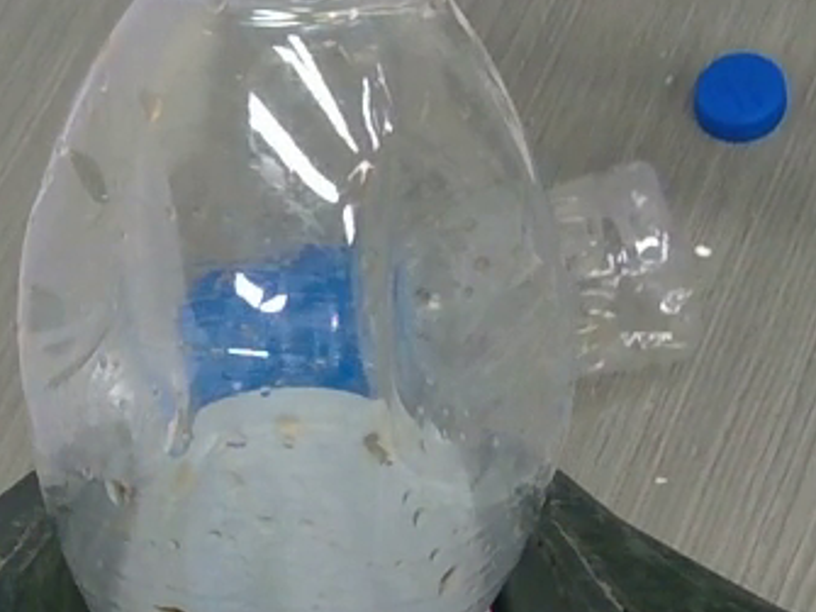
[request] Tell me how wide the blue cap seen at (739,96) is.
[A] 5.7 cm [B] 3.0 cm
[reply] [B] 3.0 cm
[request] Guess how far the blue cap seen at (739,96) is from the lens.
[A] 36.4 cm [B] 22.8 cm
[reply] [A] 36.4 cm
